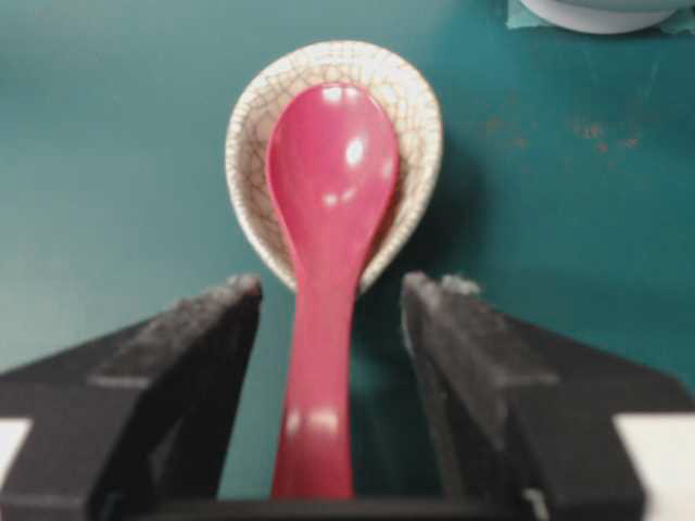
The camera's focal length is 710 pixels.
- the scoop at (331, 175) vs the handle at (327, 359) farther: the scoop
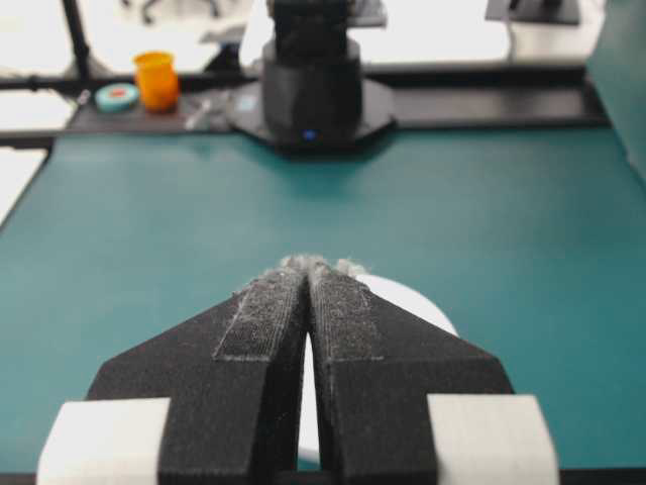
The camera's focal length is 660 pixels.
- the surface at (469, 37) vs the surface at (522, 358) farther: the surface at (469, 37)
